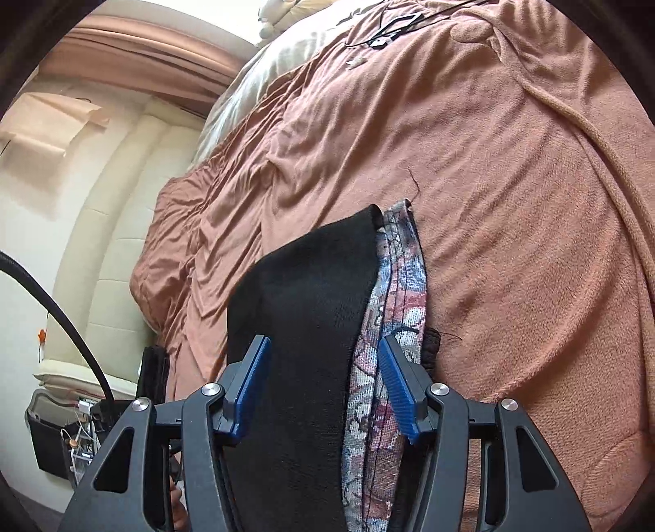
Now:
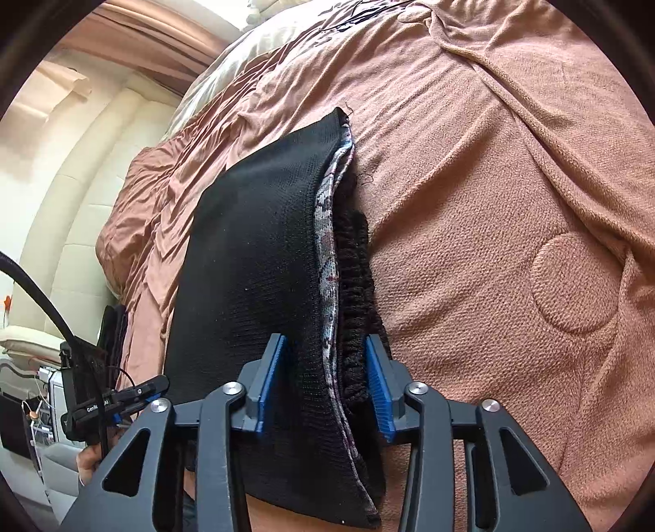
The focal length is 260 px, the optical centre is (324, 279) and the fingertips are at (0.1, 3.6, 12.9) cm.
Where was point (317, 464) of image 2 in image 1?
out of view
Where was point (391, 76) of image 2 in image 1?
[467, 132]
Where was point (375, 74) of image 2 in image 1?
[441, 124]
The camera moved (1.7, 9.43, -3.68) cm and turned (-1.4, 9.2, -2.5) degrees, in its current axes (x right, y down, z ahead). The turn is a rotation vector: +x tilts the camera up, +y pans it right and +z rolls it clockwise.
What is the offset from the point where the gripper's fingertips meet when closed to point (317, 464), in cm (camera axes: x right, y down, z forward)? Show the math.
Match in image 1: out of view, so can't triangulate
Depth: about 11.3 cm
Right of the camera: about -0.4 cm
Down from the camera: about 9.9 cm
Offset = (right, down, depth) - fingertips = (-0.4, 9.9, 11.3) - (0.1, 3.6, 12.9) = (-0.5, 6.3, -1.6) cm
Between the fingers? no
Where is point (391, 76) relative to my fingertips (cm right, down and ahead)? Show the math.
Match in image 1: (467, 132)
Lens distortion: too large to triangulate
Depth: about 17.2 cm
Right of the camera: about 6.0 cm
Down from the camera: about -18.1 cm
Offset = (right, down, depth) - fingertips = (6.0, -18.1, 17.2) - (0.1, 3.6, 12.9) = (5.9, -21.7, 4.3) cm
Between the fingers? no
